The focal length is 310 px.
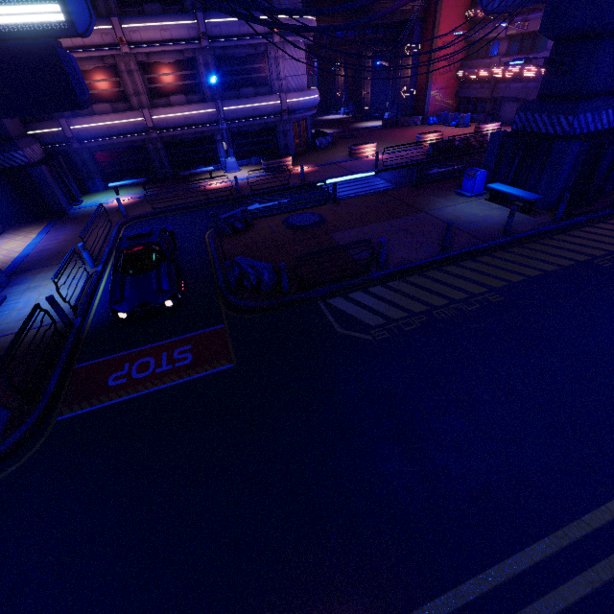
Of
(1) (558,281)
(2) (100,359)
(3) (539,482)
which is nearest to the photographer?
(3) (539,482)

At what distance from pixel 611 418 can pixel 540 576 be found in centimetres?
360

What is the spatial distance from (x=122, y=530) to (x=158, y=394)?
9.32ft

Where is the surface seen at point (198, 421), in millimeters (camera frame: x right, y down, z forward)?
(-2414, 2541, 6805)

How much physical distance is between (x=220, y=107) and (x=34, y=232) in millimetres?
14449

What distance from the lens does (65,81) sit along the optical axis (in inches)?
162

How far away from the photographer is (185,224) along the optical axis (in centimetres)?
1655

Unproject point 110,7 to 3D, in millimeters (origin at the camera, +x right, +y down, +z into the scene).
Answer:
(-11683, -17853, 18281)

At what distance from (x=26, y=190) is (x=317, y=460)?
2296 centimetres

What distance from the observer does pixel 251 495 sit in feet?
18.1

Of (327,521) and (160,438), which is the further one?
(160,438)

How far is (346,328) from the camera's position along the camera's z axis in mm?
8844

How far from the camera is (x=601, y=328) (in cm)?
802

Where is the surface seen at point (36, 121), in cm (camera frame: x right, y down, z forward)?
(-1772, -1218, 2014)

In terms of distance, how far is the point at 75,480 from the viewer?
599cm

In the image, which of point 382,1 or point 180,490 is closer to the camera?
point 180,490

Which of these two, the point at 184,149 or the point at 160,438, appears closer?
the point at 160,438

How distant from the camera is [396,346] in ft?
26.6

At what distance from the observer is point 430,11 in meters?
30.3

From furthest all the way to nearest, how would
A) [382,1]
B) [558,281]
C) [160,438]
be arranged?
1. [382,1]
2. [558,281]
3. [160,438]

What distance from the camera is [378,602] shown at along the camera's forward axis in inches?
168

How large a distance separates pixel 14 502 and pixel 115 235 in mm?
13215

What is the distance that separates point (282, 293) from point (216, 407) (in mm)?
4384
